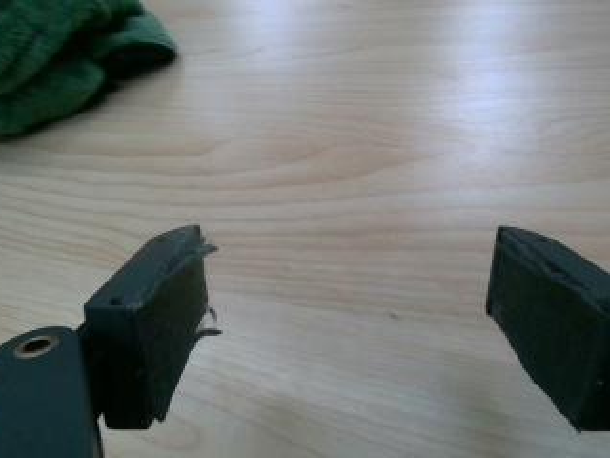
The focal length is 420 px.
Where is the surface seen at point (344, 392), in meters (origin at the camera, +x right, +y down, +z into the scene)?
(0.011, 0.046, 0.117)

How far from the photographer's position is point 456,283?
0.13 meters

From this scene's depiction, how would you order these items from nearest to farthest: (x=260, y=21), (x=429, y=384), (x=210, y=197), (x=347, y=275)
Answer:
1. (x=429, y=384)
2. (x=347, y=275)
3. (x=210, y=197)
4. (x=260, y=21)

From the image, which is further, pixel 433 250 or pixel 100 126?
pixel 100 126

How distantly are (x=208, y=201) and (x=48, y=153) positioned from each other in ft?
0.38

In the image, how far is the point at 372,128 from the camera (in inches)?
7.74

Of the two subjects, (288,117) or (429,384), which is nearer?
(429,384)

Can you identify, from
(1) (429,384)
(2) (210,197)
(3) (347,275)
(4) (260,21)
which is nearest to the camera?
(1) (429,384)

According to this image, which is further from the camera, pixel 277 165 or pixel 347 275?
pixel 277 165

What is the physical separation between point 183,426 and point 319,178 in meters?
0.11

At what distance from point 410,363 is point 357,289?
0.03m

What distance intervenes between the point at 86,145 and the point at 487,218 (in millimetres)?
207

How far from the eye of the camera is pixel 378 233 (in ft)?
0.50

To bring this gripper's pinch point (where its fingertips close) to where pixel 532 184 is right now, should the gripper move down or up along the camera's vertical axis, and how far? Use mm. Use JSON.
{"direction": "up", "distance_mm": 24}

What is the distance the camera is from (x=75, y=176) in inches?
8.32

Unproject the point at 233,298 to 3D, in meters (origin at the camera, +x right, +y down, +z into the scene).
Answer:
(-0.025, 0.024, 0.144)

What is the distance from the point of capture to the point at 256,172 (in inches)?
7.43

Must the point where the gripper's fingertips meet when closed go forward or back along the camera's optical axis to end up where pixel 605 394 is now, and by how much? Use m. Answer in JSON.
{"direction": "back", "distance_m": 0.048}

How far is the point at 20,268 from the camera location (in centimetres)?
17.2

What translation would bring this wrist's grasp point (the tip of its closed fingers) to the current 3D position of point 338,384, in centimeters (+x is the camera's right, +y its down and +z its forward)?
(-0.2, 3.8, 0.6)

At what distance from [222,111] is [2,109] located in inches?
4.84

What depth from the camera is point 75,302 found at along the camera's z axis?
15.5 centimetres

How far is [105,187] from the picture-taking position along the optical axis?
0.657 ft

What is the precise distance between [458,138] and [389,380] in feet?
0.38

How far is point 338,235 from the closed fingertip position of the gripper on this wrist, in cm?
4.4

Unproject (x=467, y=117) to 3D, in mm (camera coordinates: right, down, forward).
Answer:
(76, -52, 191)

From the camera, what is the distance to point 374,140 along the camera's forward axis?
7.50 inches
